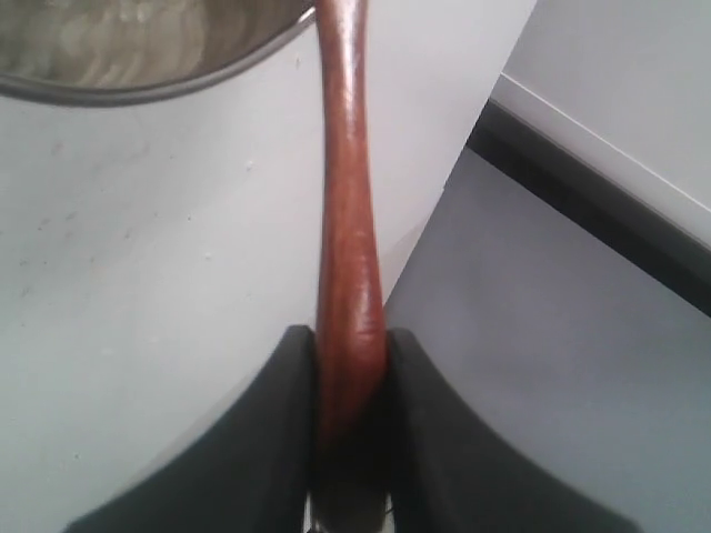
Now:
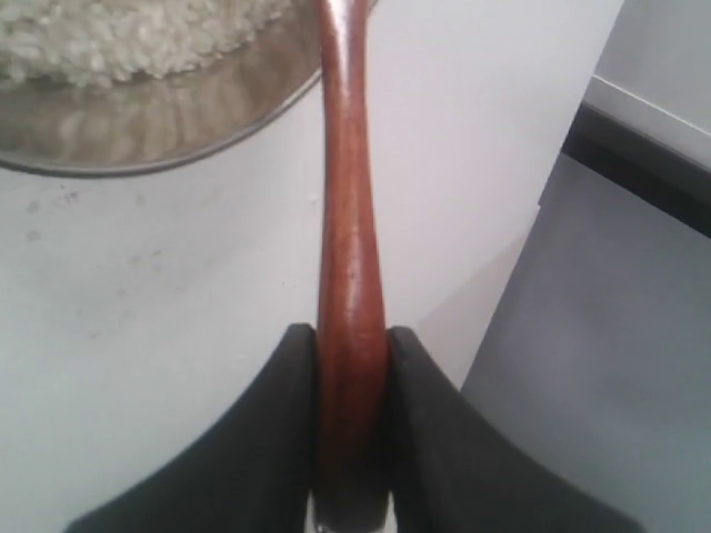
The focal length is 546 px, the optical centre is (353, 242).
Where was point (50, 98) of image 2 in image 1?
out of view
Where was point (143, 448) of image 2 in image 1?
[33, 440]
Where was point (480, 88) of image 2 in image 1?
[422, 64]
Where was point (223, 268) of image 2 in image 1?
[147, 236]
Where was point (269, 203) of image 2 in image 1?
[205, 166]
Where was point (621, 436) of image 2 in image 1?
[495, 410]
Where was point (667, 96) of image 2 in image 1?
[560, 96]
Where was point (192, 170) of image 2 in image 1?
[126, 118]
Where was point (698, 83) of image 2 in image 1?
[588, 87]
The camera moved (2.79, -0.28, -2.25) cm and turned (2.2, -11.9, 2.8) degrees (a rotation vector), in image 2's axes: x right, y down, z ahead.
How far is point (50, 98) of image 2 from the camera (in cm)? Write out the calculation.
In image 1: out of view, so can't triangulate
Estimated depth: about 13.0 cm
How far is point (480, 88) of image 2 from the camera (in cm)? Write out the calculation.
In image 1: (422, 64)
Lens distortion: small
With the camera's turn undone = (422, 64) rotated by (-2.2, 11.9, -2.8) degrees = (532, 73)
Disparity in x = 532 - 480 = 52 px
Pixels from centre = 532 - 353 = 179 px
Depth = (focal length * move right - pixels from centre * move ahead) / disparity = (546 * 2.79 - 179 * (-2.25)) / 52 = (1523.34 - (-402.75)) / 52 = 1926.09 / 52 = 37.0 cm
